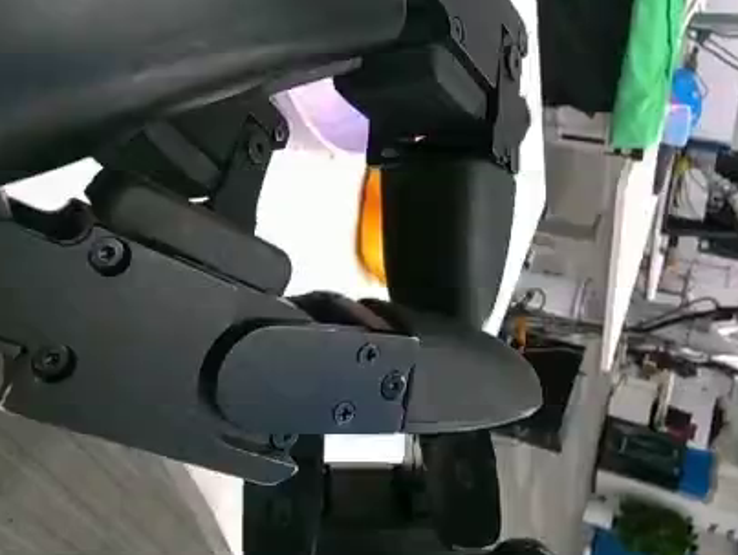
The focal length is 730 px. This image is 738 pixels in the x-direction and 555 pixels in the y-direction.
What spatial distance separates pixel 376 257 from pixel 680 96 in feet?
3.525

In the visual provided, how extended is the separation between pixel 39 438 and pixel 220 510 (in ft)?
2.887

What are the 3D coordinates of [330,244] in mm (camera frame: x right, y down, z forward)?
(-21, -19, 406)

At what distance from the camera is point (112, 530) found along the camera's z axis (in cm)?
131.4

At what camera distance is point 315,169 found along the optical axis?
375mm

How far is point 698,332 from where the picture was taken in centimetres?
238.3

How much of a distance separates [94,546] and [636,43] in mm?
1173

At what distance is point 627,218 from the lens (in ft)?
3.912

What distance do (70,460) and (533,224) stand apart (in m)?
0.832

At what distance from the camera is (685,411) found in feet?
14.800

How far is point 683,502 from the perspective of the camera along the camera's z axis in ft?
14.467

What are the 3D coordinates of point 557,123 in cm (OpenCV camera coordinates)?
(26.2, -21.5, 97.8)

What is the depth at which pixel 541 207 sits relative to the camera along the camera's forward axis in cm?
83.4

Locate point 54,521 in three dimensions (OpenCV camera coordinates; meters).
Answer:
(-0.492, 0.382, 1.186)

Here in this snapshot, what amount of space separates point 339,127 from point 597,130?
695 millimetres

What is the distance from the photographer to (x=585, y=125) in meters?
0.967

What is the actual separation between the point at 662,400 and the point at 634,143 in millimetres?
3907

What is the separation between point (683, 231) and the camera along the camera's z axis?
245.7 centimetres
